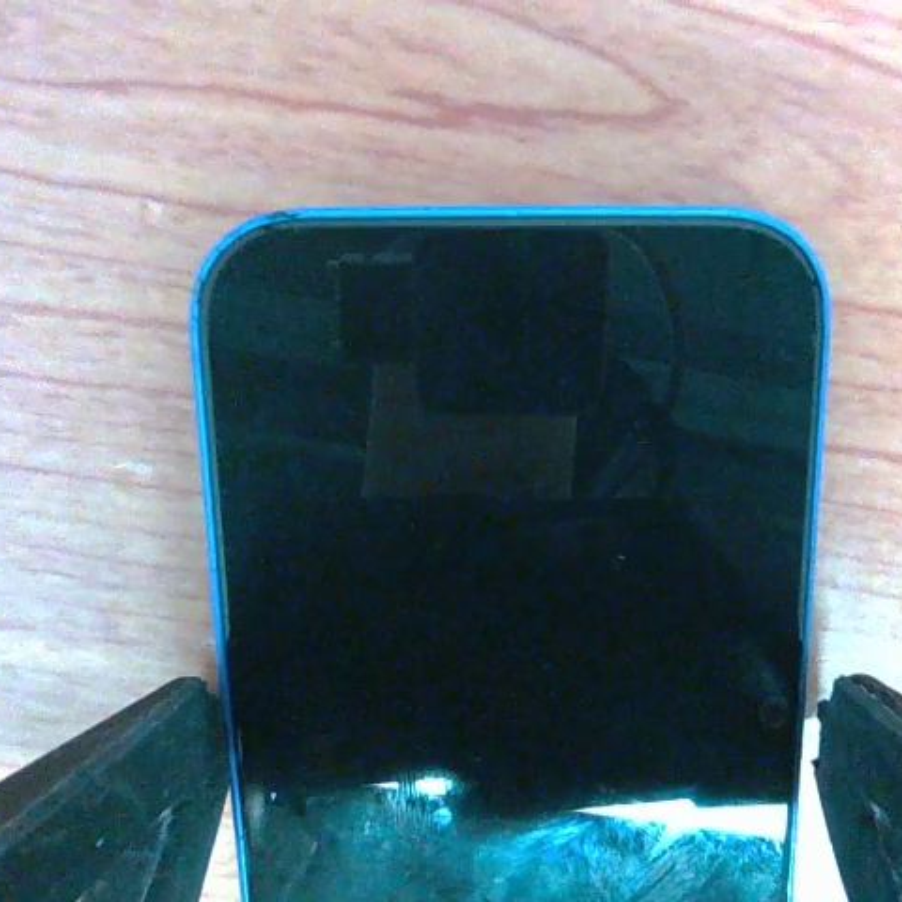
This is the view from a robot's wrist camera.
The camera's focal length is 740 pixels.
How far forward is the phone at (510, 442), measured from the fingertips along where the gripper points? 0.005 meters
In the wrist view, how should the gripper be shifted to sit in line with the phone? 0.001 meters left / 0.037 meters up
